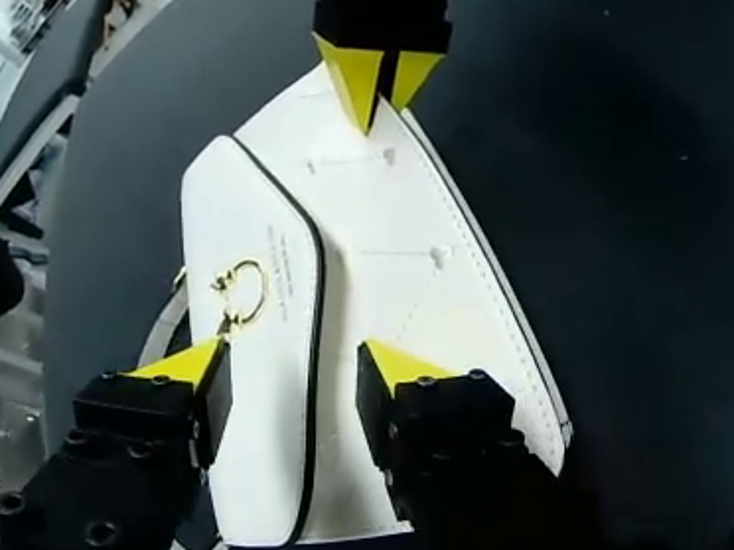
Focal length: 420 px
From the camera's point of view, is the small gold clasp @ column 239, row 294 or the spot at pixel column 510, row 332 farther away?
the small gold clasp @ column 239, row 294
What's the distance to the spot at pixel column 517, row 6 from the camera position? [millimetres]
216 millimetres
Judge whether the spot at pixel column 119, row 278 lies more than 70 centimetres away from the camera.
no
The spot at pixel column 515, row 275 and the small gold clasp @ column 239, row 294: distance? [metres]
0.117 metres
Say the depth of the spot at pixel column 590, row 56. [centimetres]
18.5 centimetres
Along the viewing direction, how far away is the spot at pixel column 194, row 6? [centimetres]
46.0 centimetres
